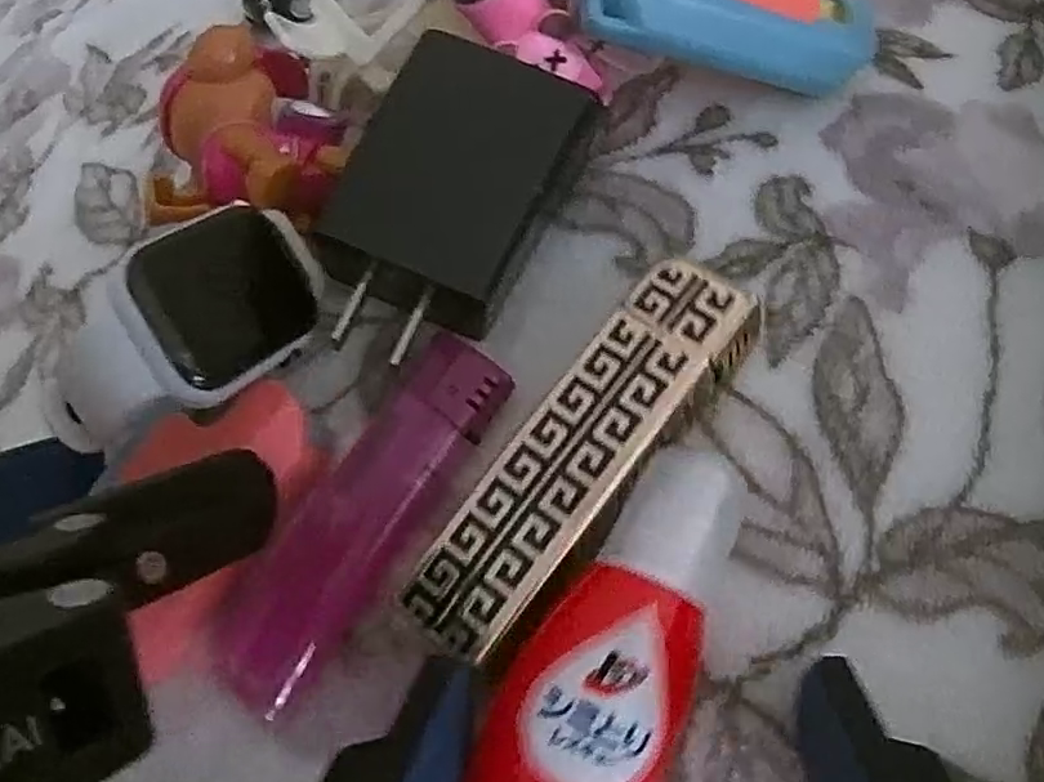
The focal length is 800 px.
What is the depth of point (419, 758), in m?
0.090
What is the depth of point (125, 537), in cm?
9.5
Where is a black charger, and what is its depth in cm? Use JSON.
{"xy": [473, 142], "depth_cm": 13.9}
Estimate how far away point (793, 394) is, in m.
0.143
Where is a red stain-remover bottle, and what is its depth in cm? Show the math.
Position in the image: (588, 713)
Endpoints: (531, 636), (689, 709)
Size in the image = √((689 - 531)² + (709 - 636)²) = 174 px
Actual size ≈ 2.6 cm
Distance = focal length · actual size / size in the image = 800 · 2.6 / 174 = 12.0 cm
